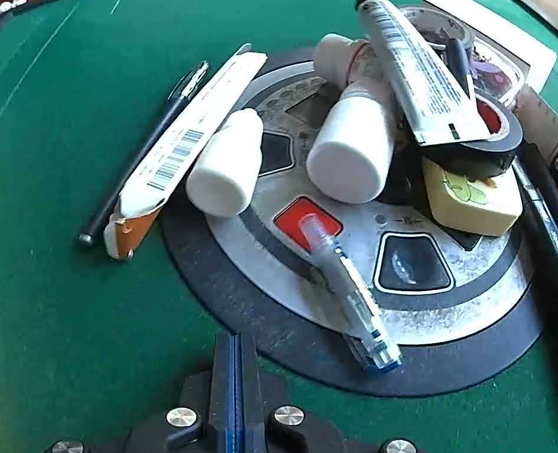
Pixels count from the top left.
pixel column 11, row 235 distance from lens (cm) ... 14.8
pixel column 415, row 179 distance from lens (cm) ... 16.2
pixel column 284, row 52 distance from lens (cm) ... 23.5
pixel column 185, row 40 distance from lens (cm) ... 25.2
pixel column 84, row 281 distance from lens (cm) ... 13.6
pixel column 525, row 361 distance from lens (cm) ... 11.8
